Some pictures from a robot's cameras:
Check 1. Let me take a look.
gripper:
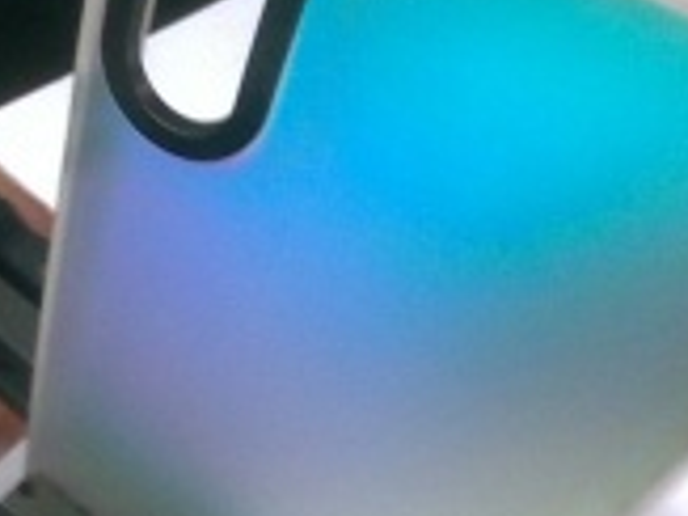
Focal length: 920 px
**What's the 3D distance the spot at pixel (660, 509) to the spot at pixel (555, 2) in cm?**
23.7 cm

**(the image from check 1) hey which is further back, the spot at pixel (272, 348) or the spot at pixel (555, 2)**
the spot at pixel (272, 348)

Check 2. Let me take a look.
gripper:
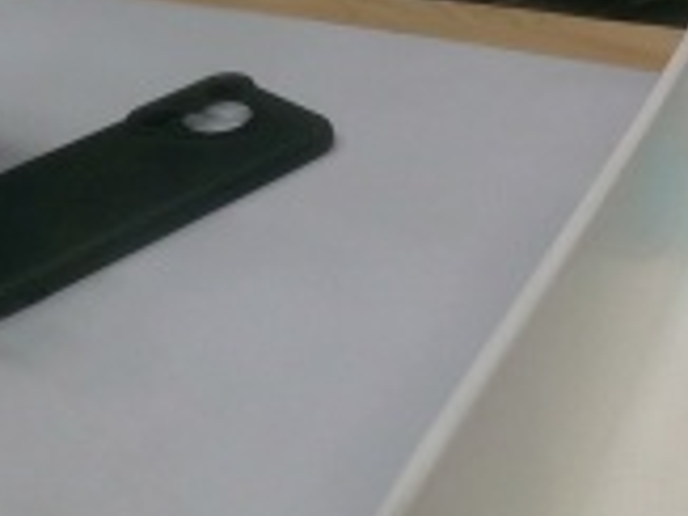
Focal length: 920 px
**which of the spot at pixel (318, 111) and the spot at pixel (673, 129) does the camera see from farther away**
the spot at pixel (318, 111)

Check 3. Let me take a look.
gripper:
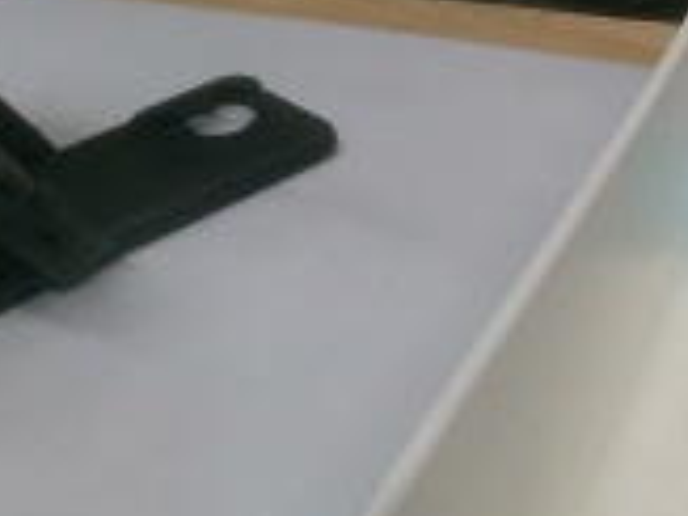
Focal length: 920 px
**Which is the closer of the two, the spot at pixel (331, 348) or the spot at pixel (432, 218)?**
the spot at pixel (331, 348)

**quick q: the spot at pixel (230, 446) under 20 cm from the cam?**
no

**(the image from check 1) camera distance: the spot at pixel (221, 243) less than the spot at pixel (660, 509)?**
yes

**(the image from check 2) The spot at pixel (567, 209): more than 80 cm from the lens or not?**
no

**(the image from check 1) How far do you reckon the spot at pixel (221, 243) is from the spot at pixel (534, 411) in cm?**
4.2 cm

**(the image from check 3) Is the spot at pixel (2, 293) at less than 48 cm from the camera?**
yes

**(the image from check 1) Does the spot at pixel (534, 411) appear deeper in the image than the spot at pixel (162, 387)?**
no

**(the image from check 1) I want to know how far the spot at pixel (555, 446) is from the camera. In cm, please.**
11.6 cm

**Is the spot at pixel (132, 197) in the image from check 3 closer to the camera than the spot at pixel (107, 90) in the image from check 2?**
yes

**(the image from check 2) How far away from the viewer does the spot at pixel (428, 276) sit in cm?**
30.5 cm

